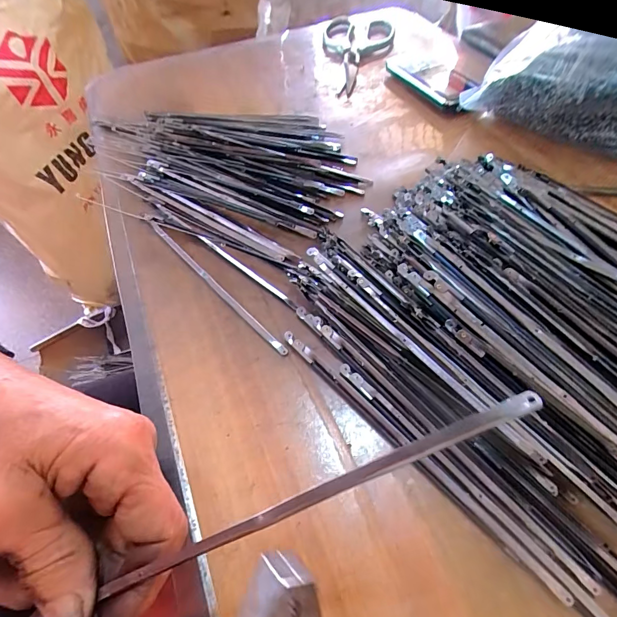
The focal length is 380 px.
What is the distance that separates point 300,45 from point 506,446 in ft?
1.875

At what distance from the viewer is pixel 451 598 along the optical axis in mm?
174

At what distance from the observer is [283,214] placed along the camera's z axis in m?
0.319

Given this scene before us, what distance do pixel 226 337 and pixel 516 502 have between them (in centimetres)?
19.1

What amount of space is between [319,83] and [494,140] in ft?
0.722

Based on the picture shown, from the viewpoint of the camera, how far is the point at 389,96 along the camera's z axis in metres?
0.452

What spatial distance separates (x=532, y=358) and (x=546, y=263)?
0.065 meters

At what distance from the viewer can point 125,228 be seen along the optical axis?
33.0cm

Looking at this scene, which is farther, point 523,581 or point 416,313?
point 416,313

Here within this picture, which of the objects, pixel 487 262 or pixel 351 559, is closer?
pixel 351 559

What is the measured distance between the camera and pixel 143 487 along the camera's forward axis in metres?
0.145

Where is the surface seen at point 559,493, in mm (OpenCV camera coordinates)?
(129, 95, 196)

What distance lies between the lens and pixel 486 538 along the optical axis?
0.186 m

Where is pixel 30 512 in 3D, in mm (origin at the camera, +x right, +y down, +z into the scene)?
(-98, 72, 133)

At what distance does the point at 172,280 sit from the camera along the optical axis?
0.969 feet

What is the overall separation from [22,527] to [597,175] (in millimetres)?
469

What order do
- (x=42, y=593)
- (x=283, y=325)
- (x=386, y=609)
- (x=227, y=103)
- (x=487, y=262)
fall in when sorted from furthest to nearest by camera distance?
(x=227, y=103) > (x=283, y=325) > (x=487, y=262) > (x=386, y=609) > (x=42, y=593)

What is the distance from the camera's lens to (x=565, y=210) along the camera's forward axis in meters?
0.268

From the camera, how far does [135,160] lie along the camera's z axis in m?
0.382

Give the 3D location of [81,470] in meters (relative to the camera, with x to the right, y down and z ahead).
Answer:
(-0.083, 0.059, 0.138)

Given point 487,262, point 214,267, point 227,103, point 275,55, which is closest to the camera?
point 487,262

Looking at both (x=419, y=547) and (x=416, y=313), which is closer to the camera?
(x=419, y=547)

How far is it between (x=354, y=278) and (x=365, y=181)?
0.442 ft
